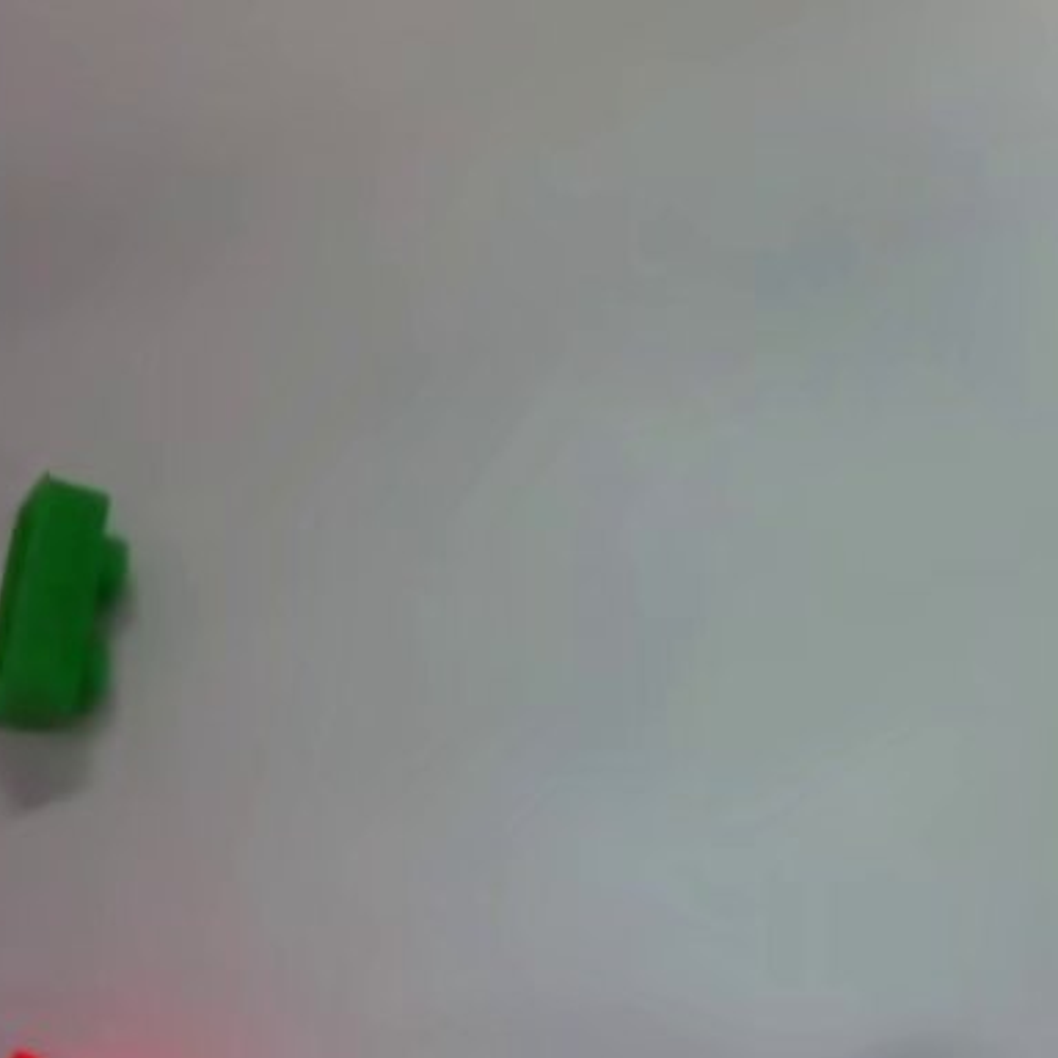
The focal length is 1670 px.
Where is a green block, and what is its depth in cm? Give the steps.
Location: (48, 662)
Opposite edges: (35, 727), (83, 490)
Apparent span = sqrt((83 - 35)^2 + (727 - 490)^2) = 242 px
True span ≈ 3.3 cm
Depth = focal length * true span / apparent span = 1670 * 3.3 / 242 = 22.8 cm
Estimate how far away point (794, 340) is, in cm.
25.8
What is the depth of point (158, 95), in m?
0.272
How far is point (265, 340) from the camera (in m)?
0.256
